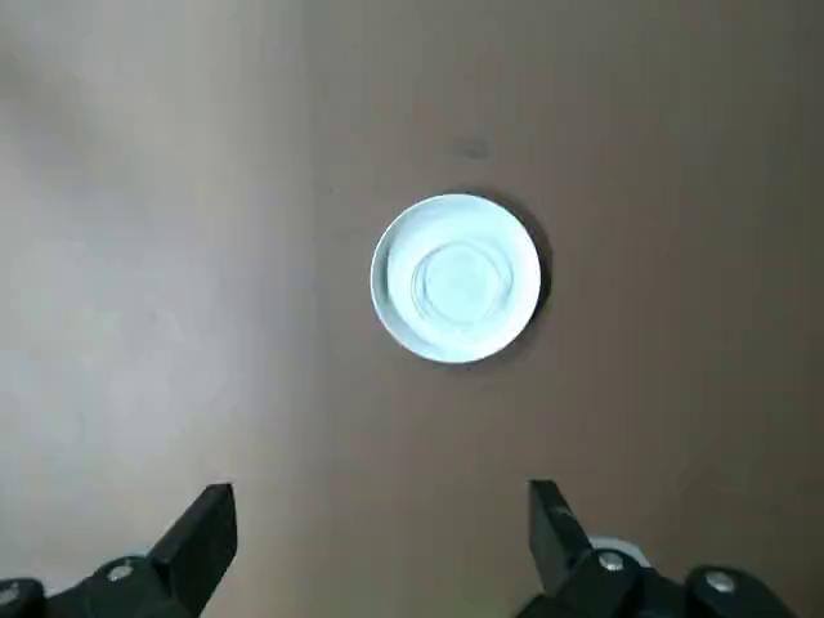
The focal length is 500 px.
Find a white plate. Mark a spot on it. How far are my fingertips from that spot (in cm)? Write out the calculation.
Where the fingertips would meet: at (386, 485), depth ≈ 15.6 cm
White plate: at (456, 267), depth ≈ 55.0 cm
Ahead = object depth - fingertip depth = 55.0 - 15.6 = 39.4 cm
Right of the fingertips ≈ 5.6 cm
Down from the fingertips ≈ -10.3 cm
Distance = √(ahead² + right² + down²) = √(39.4² + 5.6² + (-10.3)²) = 41.1 cm
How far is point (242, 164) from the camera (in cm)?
54.2
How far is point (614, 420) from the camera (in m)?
0.58
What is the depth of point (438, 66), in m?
0.51
